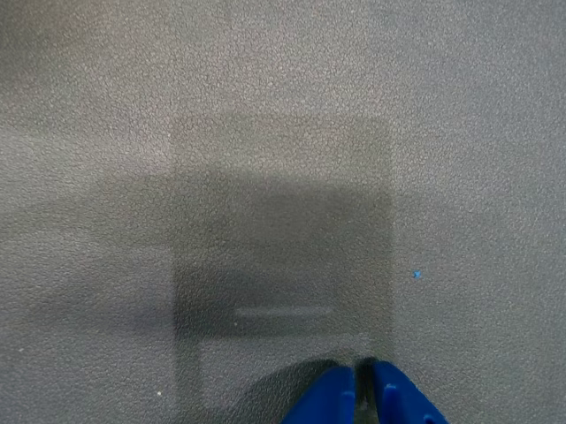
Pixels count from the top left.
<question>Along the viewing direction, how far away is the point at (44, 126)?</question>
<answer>Approx. 75 millimetres.</answer>
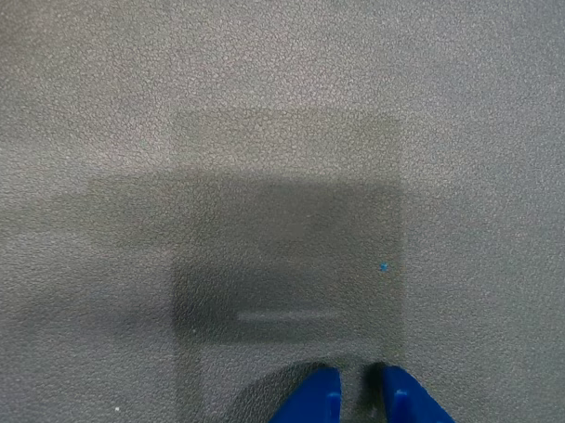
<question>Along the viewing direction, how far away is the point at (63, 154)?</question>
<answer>Approx. 75 millimetres.</answer>
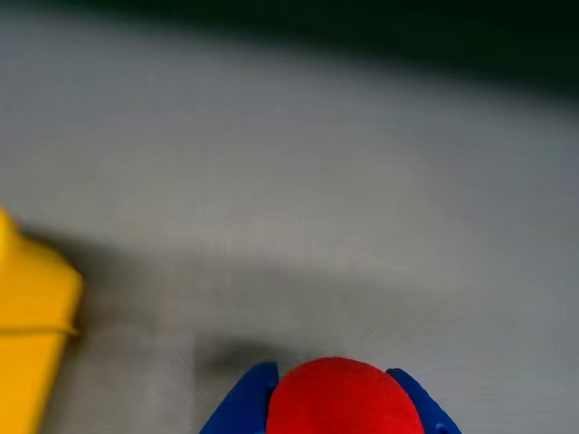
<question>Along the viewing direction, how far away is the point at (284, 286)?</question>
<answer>Approx. 139 millimetres.</answer>
